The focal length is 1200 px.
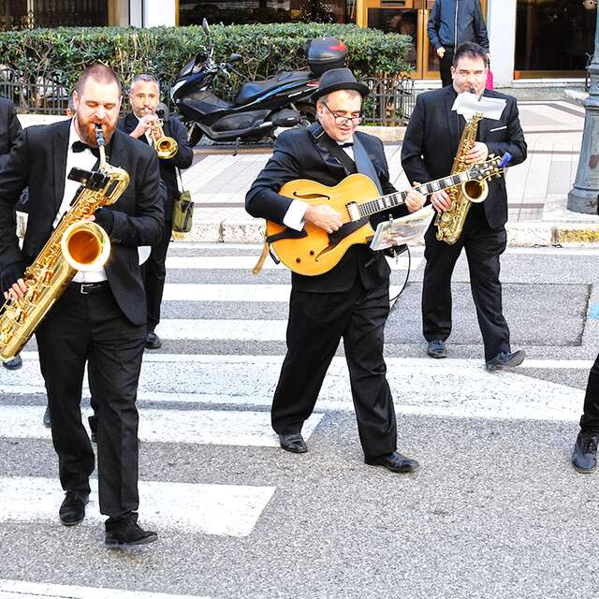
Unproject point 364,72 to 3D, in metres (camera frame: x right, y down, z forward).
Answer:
(0.91, -3.16, 16.73)

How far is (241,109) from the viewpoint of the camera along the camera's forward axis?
15430mm

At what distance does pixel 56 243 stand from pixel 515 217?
7665mm

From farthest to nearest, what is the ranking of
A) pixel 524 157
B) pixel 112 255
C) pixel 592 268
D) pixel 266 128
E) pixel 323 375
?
1. pixel 266 128
2. pixel 592 268
3. pixel 524 157
4. pixel 323 375
5. pixel 112 255

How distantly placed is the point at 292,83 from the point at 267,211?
377 inches

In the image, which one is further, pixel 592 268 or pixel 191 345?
pixel 592 268

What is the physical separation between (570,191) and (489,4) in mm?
11815

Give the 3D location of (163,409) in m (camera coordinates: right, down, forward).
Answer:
(-0.81, 0.65, 7.14)

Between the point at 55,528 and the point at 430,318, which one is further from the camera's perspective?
the point at 430,318

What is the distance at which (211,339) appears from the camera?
28.3 feet

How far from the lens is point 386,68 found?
16.5 meters

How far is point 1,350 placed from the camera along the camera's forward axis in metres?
5.35

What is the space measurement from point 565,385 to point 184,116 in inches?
364

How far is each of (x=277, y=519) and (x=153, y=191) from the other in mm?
1599

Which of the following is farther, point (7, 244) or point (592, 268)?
point (592, 268)

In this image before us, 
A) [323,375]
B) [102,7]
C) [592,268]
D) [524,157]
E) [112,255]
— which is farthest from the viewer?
[102,7]

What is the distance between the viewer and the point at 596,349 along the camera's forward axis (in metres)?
8.12

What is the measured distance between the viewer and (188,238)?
1205 centimetres

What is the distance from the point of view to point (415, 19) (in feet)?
77.3

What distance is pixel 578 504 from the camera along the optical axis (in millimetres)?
5617

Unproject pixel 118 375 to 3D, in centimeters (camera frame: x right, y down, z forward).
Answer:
(-78, 33, 514)

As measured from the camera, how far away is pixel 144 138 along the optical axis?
7.75 meters

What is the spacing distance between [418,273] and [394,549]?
5373mm
